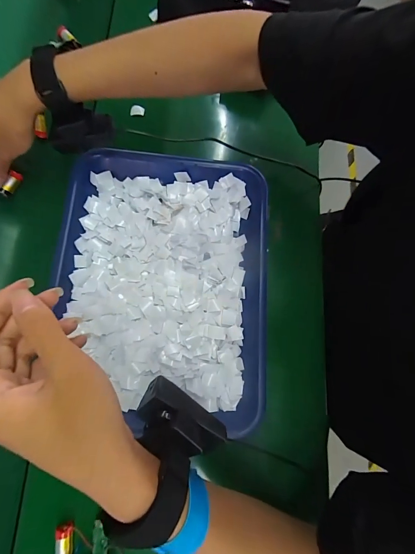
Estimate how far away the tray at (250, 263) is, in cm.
33.6
